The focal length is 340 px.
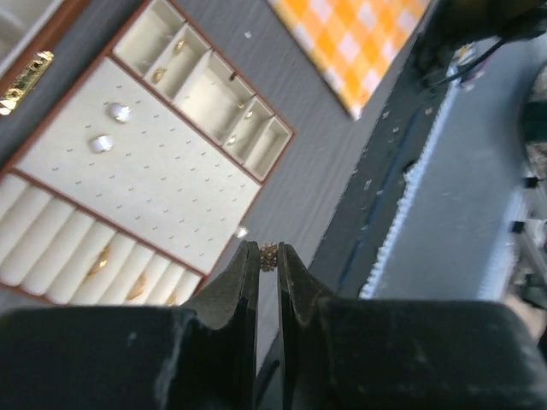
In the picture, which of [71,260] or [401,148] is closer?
[71,260]

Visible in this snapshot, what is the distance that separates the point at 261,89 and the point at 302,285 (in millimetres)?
254

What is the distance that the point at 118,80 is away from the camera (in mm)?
216

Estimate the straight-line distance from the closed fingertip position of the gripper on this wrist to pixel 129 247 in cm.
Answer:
12.9

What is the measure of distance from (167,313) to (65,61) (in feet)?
0.799

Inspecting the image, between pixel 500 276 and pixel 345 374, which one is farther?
pixel 500 276

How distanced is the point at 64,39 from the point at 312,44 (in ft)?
0.697

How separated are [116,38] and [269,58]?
14.1 cm

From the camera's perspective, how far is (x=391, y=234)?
45.4 cm

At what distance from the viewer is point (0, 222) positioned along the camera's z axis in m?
0.191

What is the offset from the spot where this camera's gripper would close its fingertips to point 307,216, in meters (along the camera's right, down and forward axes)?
(0.039, -0.008, 0.213)

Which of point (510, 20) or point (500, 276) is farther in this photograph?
point (500, 276)

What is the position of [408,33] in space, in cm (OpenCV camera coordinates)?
(17.0, -22.1, 42.3)

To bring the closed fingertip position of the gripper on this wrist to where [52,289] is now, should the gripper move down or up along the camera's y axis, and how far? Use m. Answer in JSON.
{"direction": "down", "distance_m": 0.034}

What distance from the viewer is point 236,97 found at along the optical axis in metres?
0.291

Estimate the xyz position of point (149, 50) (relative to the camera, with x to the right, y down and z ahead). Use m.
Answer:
(-0.091, -0.113, 0.241)

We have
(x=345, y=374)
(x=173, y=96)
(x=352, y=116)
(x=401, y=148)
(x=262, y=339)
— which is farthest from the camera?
(x=401, y=148)

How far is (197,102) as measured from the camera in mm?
270

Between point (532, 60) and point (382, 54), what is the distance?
0.524 m

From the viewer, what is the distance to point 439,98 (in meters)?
0.494

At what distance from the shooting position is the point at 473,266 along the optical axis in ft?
2.077

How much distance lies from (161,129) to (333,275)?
258mm

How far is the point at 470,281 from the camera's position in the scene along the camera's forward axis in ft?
2.076

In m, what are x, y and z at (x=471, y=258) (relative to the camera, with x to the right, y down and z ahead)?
(0.369, 0.097, 0.624)

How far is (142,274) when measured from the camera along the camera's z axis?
0.241 metres

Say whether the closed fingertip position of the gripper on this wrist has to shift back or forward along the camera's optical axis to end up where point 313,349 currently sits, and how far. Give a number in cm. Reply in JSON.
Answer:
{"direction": "back", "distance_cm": 10.9}

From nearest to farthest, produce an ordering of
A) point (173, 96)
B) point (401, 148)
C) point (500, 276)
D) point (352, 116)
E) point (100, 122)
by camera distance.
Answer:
point (100, 122) → point (173, 96) → point (352, 116) → point (401, 148) → point (500, 276)
